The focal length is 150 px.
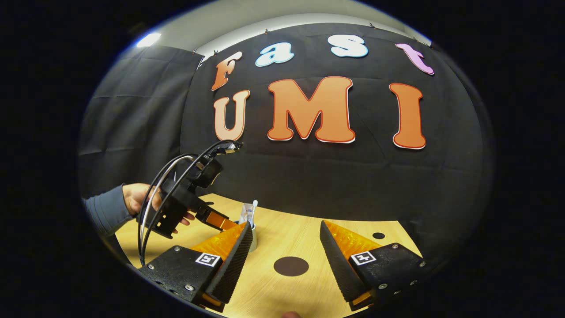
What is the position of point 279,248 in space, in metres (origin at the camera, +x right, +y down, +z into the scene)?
(-0.017, 0.297, 0.368)

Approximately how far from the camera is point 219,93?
2.224 ft

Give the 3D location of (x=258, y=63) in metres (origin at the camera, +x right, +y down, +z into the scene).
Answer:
(-0.136, -0.591, 0.547)

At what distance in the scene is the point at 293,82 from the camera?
1.626 ft

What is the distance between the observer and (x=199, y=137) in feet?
2.45

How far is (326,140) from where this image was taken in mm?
501

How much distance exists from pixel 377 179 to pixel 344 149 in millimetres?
190

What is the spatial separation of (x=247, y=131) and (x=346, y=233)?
2.037ft

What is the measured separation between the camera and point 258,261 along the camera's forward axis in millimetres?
298

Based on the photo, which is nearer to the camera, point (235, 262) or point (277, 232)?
point (235, 262)

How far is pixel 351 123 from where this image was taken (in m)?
0.45

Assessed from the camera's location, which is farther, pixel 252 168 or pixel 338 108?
pixel 252 168

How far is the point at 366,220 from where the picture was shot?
0.51m

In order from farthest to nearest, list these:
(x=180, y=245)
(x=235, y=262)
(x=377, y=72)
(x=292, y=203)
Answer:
(x=292, y=203) → (x=377, y=72) → (x=180, y=245) → (x=235, y=262)

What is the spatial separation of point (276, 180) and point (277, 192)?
67mm

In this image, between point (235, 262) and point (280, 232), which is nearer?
point (235, 262)

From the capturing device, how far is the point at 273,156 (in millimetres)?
607

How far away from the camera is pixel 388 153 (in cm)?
41.5

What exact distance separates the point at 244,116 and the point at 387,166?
0.66 meters

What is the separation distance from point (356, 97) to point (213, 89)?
799mm

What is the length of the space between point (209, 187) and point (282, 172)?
1.770 feet

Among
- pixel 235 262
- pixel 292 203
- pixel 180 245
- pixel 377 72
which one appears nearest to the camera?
pixel 235 262

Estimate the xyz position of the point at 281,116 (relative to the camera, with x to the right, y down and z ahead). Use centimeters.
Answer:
(-1.2, -21.7, 54.8)
